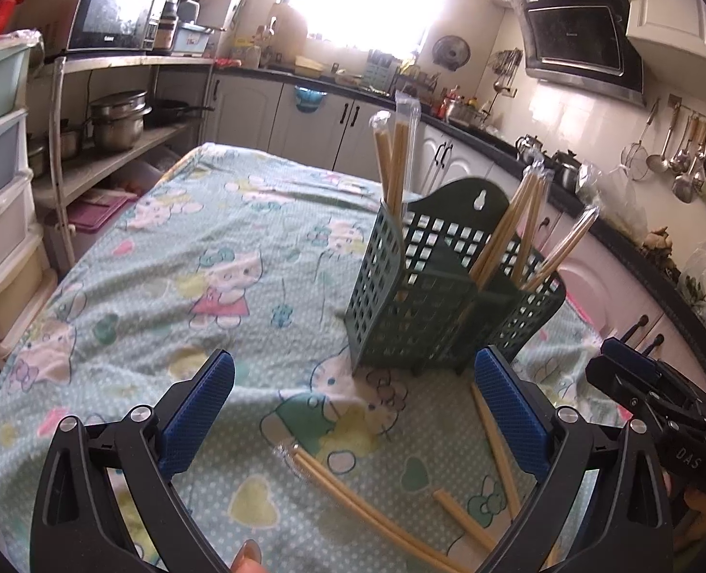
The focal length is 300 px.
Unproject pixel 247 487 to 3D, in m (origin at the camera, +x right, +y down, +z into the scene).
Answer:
(-0.062, 0.121, 0.139)

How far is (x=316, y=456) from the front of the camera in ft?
0.569

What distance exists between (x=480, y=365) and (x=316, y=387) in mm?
140

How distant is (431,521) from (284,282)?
0.251 metres

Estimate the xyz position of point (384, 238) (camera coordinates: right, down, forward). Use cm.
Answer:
(2.2, -3.4, 20.8)

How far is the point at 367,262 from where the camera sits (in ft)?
0.804

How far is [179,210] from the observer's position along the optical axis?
0.333m

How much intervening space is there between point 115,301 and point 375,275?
0.739 feet

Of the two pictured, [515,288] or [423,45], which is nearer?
[515,288]

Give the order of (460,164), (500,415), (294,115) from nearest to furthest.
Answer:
(500,415) < (460,164) < (294,115)

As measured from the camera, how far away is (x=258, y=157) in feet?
1.717

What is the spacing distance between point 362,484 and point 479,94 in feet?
8.184

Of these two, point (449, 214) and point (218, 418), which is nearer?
point (218, 418)

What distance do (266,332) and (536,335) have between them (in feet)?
1.159

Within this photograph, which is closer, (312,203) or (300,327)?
(300,327)

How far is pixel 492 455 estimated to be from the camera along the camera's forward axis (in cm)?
20.1

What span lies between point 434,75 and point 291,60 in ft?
3.446

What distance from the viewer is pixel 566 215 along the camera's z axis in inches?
23.82

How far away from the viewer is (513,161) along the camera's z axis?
78.7 centimetres

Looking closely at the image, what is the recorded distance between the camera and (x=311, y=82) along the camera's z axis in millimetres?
1332

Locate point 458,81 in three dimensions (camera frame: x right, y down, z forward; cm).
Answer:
(82.3, -156.8, 177.6)

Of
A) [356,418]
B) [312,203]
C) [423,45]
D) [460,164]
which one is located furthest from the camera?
[423,45]

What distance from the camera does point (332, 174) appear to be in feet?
1.948
